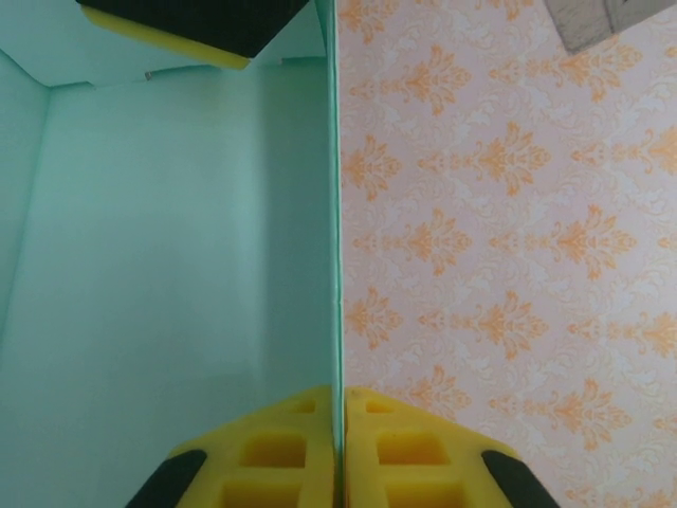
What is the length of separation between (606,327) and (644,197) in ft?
0.35

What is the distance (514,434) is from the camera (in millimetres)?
363

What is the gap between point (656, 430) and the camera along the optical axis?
32.7cm

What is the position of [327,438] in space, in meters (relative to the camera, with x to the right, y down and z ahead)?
(-0.003, 0.032, 0.069)

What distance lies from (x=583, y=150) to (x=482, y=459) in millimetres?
338

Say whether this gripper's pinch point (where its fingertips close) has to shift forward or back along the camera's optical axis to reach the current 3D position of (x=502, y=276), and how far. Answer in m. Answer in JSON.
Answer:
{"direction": "forward", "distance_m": 0.263}

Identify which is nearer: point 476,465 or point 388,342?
point 476,465

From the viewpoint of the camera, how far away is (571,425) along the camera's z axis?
347mm

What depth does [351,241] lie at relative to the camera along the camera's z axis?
398 mm

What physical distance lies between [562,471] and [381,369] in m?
0.17

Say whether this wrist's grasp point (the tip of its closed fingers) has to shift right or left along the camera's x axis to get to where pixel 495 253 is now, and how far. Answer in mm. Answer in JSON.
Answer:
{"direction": "right", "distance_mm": 132}

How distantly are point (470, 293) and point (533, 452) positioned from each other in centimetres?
14.9

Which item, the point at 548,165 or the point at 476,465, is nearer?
the point at 476,465

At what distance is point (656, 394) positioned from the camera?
32.5cm

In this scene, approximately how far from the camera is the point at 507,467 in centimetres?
6.0

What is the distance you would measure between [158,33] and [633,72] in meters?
0.36

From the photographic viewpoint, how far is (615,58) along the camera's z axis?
319mm

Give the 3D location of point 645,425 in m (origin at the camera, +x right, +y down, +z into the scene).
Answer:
(0.243, 0.141, 0.329)

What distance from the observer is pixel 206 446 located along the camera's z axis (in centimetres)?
6.7

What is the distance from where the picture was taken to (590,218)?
1.088ft

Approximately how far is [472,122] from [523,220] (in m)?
0.10

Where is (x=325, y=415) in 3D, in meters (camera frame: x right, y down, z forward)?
(-0.003, 0.031, 0.078)

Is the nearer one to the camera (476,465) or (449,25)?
(476,465)

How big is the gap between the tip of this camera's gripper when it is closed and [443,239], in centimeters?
29.5

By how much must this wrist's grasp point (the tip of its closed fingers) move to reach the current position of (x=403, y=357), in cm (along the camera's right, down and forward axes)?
(5.7, 6.5, 29.7)
